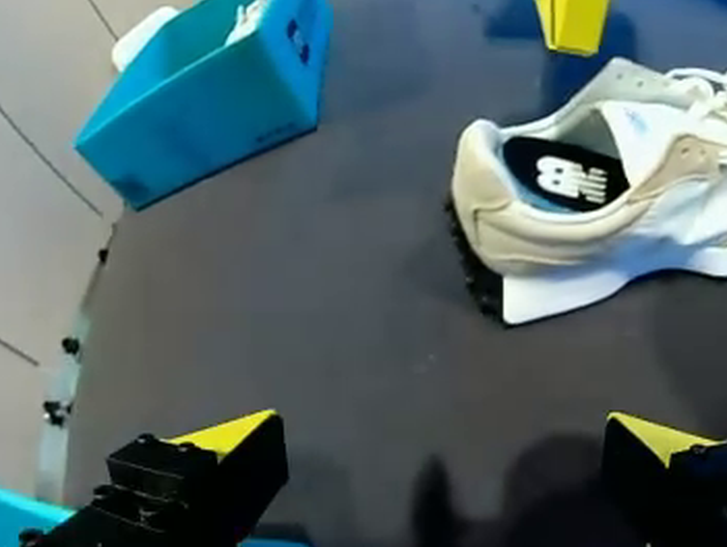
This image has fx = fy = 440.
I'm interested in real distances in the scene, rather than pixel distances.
| dist the spot at pixel (117, 504) to the spot at pixel (406, 154) | 37.5cm. |
| nearer to lens (the shoe located at (657, 191) / the spot at pixel (73, 286)) | The shoe located at (657, 191). |
| the spot at pixel (458, 127) depth from viewpoint | 38.8cm. |
| depth at the spot at pixel (320, 519) | 25.2cm. |
| estimated depth of the spot at pixel (701, 34) | 33.4cm. |
| the spot at pixel (406, 154) vs the spot at pixel (117, 504) nearer | The spot at pixel (117, 504). |
| depth reading for the spot at pixel (560, 204) | 20.6cm. |
